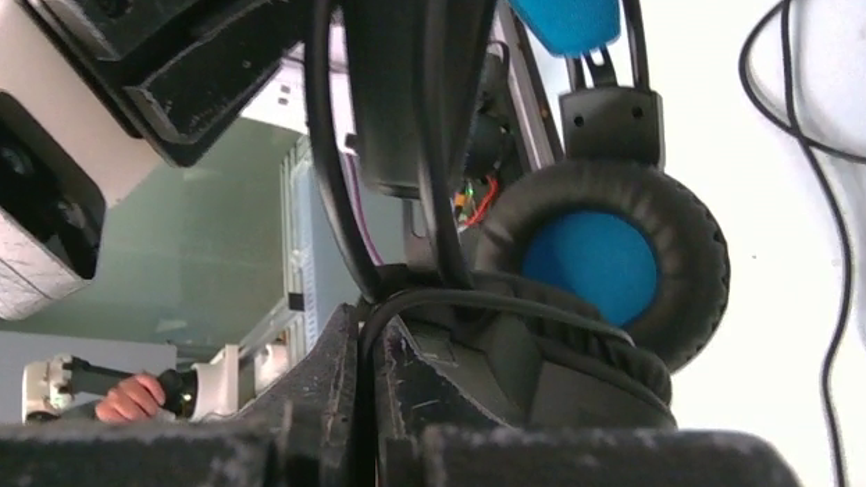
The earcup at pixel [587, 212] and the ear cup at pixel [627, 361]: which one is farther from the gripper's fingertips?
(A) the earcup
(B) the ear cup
A
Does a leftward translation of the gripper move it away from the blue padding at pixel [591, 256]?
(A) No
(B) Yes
B
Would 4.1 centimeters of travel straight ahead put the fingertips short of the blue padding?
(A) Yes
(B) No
A
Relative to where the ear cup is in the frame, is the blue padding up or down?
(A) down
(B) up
B
